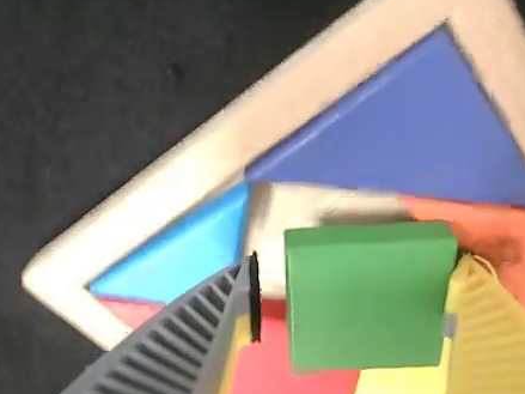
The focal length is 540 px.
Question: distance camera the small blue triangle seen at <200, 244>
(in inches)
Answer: Roughly 4.8 inches from the viewpoint.

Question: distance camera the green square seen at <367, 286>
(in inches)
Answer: Roughly 4.8 inches from the viewpoint.

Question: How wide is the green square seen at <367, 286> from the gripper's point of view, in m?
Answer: It measures about 0.036 metres.

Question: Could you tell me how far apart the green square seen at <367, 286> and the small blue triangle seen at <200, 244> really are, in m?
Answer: roughly 0.039 metres

